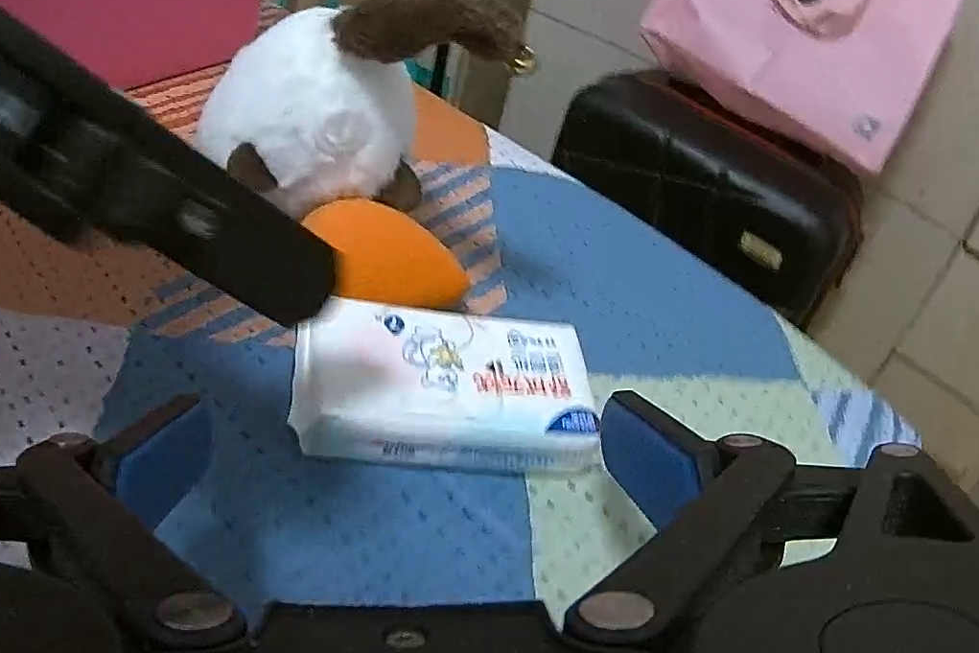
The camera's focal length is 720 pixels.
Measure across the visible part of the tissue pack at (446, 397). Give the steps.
Real size ≈ 4.3 cm
Endpoints: (440, 468), (455, 313)
Apparent size = sqrt((455 - 440)^2 + (468 - 313)^2) = 156 px
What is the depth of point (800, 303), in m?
0.663
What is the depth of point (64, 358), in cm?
19.2
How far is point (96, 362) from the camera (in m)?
0.194
